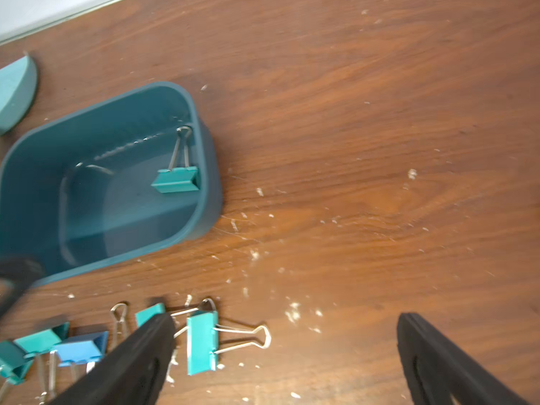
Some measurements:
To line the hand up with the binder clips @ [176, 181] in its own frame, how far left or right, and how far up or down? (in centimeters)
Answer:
Left by 11.7 centimeters and down by 3.4 centimeters
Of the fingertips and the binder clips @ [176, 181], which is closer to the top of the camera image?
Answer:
The binder clips @ [176, 181]
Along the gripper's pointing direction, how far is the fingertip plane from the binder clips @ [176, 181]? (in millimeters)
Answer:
Roughly 200 millimeters
